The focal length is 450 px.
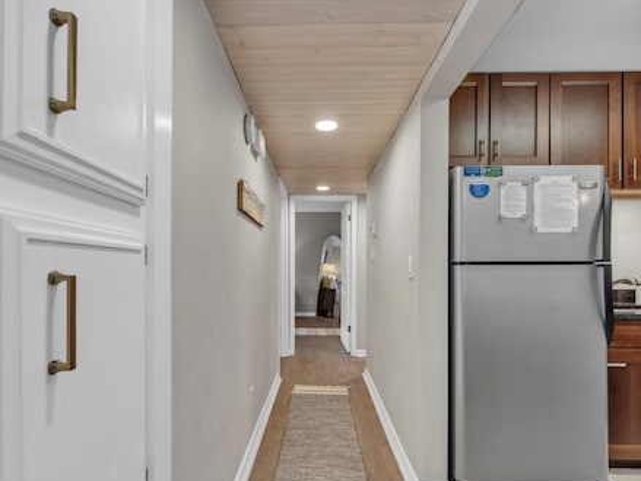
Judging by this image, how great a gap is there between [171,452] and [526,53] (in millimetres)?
2738

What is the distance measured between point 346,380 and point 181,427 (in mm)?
3389

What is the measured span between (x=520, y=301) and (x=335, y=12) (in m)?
1.65

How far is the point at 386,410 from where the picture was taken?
3237 millimetres

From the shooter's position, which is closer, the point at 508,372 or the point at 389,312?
the point at 508,372

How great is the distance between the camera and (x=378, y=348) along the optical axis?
3.75 metres

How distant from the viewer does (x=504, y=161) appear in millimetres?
2622

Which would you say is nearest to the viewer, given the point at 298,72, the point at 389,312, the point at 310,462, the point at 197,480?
the point at 197,480

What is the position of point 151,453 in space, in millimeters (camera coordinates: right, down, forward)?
(-408, 514, 1056)

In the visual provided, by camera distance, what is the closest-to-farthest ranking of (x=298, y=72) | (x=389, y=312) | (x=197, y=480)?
(x=197, y=480)
(x=298, y=72)
(x=389, y=312)

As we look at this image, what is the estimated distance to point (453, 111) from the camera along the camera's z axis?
2.64 metres

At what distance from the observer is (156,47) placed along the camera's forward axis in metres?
1.15

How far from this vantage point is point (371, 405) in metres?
3.71

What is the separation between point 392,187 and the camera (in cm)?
321

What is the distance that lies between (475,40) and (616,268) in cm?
221

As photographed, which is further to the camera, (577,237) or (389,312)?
(389,312)

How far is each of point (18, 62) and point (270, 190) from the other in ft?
10.5

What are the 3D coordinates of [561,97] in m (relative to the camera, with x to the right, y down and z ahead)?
(1.39, -0.82, 2.66)

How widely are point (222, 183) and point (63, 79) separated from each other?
50.1 inches

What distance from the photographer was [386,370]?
11.0ft

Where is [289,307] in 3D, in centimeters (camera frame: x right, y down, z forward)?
(-39, 87, 576)

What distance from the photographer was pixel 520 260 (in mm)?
2343

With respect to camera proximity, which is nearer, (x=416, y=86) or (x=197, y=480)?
(x=197, y=480)
